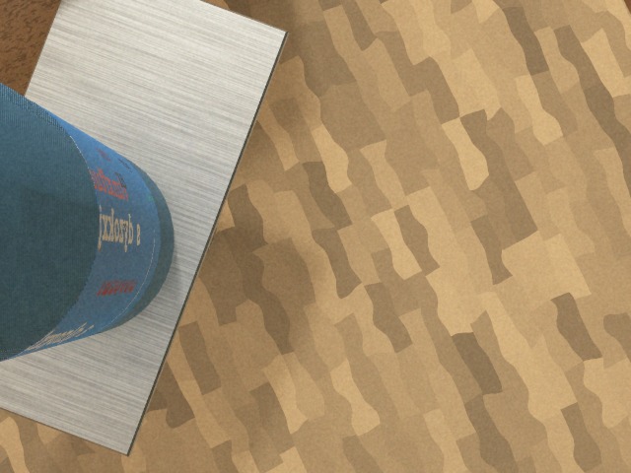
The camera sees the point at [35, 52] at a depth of 0.563 m.
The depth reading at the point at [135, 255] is 0.353 m.
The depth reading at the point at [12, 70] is 0.564 m.
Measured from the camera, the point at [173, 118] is 0.447 m away.
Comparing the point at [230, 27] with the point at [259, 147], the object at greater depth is the point at [259, 147].
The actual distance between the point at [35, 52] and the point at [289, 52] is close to 0.157 m.
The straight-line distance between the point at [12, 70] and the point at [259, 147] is 0.156 m.
